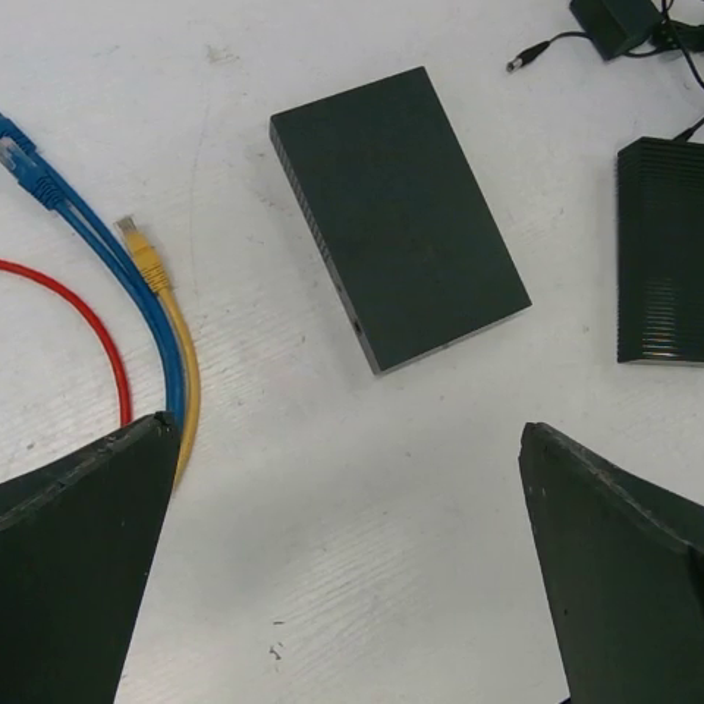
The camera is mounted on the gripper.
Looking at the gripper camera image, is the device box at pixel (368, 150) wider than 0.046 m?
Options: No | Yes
Yes

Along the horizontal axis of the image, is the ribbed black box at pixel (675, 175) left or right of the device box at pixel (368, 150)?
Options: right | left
right

